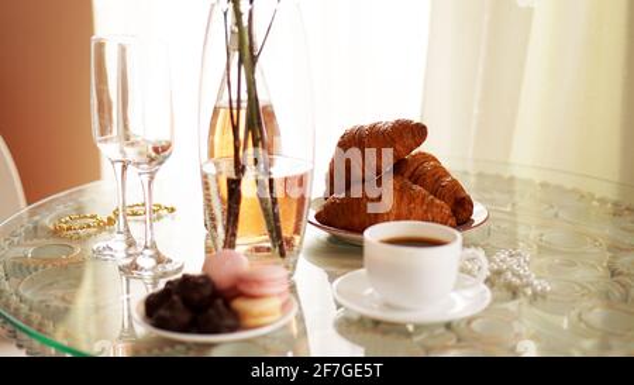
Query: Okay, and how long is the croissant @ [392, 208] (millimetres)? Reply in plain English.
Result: The physical length of the croissant @ [392, 208] comes to roughly 138mm.
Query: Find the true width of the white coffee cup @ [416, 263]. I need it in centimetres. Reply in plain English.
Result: The white coffee cup @ [416, 263] has a width of 7.7cm.
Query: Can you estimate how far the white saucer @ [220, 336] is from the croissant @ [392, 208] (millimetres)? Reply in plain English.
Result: Measured point to point, the croissant @ [392, 208] and the white saucer @ [220, 336] are 320mm apart.
